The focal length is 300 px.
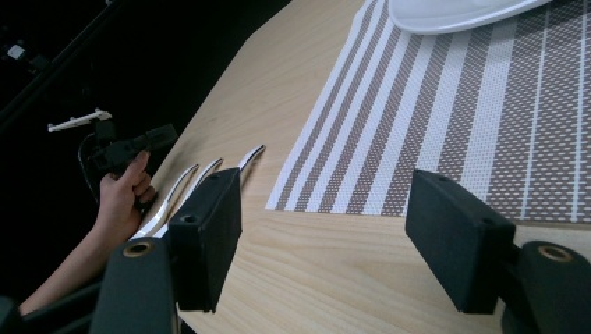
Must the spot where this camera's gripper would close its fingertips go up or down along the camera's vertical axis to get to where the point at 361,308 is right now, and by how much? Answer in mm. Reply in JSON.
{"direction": "down", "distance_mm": 50}

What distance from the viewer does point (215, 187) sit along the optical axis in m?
0.089

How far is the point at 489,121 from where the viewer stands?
0.430ft

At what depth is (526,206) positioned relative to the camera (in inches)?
4.04

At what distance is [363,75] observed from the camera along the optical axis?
23.6 cm

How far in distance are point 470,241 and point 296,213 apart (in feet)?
0.442

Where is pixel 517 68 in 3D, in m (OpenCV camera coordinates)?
(0.102, -0.045, 0.136)

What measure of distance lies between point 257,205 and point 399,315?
146mm

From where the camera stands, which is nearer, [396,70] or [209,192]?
[209,192]

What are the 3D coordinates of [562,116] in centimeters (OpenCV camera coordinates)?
(9.9, -1.9, 11.1)

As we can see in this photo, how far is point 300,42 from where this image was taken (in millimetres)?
417

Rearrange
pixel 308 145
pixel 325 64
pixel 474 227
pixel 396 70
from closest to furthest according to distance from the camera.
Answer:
pixel 474 227 → pixel 396 70 → pixel 308 145 → pixel 325 64

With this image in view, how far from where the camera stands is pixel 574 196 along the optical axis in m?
0.094

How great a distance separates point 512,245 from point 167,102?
1.333 meters

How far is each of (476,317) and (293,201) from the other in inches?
5.36

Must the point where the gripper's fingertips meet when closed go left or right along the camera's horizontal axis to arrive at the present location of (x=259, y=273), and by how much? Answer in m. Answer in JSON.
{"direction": "left", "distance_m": 0.030}

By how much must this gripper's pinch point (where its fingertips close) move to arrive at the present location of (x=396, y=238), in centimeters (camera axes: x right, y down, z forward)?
(3.6, 2.3, 1.9)

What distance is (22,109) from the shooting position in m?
0.956

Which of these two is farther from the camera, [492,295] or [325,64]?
[325,64]

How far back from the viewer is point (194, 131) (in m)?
0.591

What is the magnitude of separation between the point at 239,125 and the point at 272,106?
0.233 ft

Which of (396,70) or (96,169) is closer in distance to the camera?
(396,70)

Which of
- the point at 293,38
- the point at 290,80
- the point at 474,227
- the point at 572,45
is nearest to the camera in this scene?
the point at 474,227

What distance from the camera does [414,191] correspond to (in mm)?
96

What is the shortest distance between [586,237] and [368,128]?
0.393ft

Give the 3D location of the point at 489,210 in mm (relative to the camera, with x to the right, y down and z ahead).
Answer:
(46, 10, 70)

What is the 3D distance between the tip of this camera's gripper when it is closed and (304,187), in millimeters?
93
